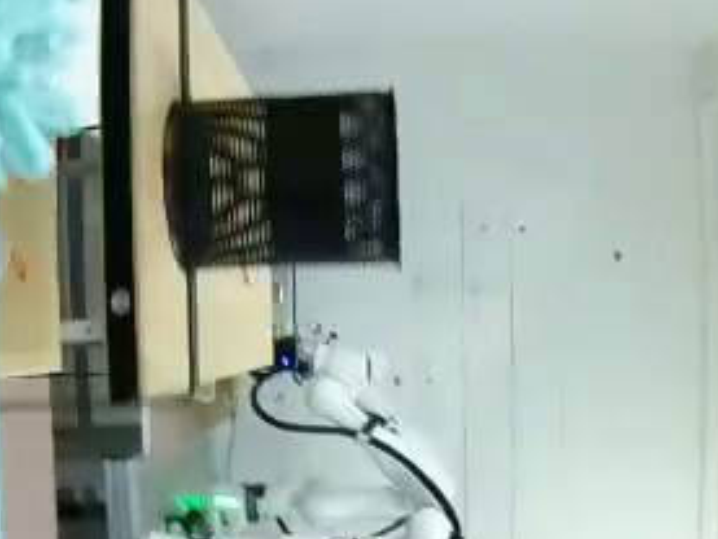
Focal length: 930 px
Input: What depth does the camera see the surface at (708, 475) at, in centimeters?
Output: 376.8 cm
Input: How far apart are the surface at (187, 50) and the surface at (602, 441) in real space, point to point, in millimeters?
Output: 3668 mm
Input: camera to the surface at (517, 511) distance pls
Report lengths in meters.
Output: 3.824 m
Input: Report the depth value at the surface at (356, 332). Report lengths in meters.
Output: 3.914 m
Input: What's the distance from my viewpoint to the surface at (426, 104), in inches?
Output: 156.0 in
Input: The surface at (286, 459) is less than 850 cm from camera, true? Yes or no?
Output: Yes
